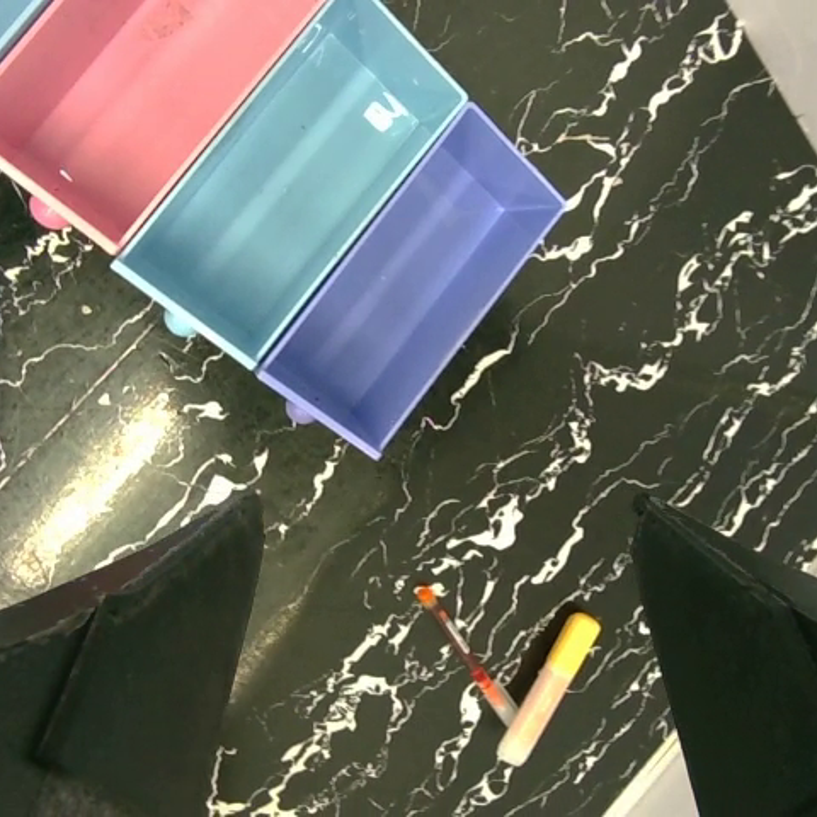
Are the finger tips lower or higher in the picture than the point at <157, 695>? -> Higher.
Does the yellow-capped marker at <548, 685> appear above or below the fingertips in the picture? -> Below.
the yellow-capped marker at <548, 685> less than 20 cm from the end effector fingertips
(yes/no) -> No.
